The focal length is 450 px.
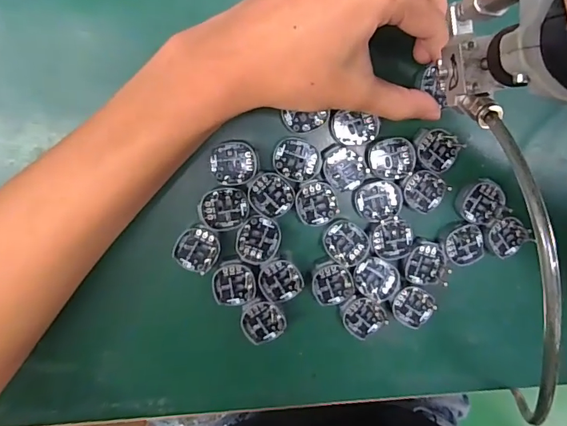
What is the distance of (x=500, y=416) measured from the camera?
126.5cm

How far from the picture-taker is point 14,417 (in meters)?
0.294

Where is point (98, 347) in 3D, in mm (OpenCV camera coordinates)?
(-110, 80, 290)

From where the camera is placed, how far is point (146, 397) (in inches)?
11.73

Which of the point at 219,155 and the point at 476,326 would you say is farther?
the point at 476,326

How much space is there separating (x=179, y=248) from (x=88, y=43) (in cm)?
12.5

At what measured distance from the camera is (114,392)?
0.297 metres

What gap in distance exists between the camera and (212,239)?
272mm

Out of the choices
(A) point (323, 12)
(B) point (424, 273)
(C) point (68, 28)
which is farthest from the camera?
(B) point (424, 273)

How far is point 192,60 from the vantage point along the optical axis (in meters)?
0.218

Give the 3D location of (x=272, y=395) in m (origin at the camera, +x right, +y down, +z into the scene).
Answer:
(-0.006, 0.115, 0.299)

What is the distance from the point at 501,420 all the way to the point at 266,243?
130.0 cm

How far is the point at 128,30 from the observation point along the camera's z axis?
0.255 meters

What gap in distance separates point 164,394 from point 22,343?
91mm

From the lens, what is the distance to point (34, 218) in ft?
0.718

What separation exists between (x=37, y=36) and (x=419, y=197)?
236 mm

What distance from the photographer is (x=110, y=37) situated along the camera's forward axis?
0.256 metres

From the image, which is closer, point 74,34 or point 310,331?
point 74,34

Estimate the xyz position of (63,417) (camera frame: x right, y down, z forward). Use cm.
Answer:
(-13.1, 12.2, 29.7)

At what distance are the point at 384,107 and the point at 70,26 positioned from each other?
0.179m

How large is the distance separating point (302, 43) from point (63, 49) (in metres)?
0.140

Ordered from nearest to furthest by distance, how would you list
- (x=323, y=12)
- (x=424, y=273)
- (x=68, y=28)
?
1. (x=323, y=12)
2. (x=68, y=28)
3. (x=424, y=273)
